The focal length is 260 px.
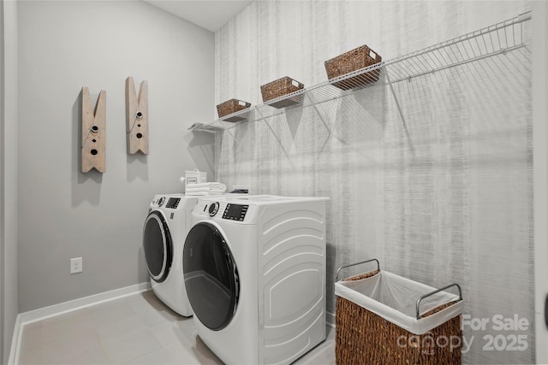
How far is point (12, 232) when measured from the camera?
5.16ft

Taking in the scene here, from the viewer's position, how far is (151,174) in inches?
101

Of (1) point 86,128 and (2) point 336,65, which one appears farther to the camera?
(1) point 86,128

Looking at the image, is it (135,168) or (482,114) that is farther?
(135,168)

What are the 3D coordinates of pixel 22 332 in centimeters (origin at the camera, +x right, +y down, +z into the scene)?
(-170, 102, 179)

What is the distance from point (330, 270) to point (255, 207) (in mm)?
919

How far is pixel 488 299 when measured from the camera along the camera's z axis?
4.07 ft

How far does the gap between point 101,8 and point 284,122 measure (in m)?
1.89

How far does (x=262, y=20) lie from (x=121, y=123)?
5.26 feet

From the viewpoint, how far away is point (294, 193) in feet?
6.93

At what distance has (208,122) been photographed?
114 inches

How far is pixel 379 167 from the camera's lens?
1.62 metres

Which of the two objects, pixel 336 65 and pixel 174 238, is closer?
pixel 336 65

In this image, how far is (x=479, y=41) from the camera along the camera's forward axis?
1.24 meters

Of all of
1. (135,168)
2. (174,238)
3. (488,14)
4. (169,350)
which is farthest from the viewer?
(135,168)

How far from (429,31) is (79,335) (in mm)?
2828

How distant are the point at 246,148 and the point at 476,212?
6.18ft

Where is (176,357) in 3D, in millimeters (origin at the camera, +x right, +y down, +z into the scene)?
(-567, 1024, 1537)

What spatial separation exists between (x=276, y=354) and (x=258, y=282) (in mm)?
441

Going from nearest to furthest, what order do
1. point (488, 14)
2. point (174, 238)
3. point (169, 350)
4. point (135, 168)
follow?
point (488, 14), point (169, 350), point (174, 238), point (135, 168)

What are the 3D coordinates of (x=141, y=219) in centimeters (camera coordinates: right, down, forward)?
(-125, 35, 249)

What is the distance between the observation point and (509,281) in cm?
118

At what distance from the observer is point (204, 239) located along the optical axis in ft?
4.85
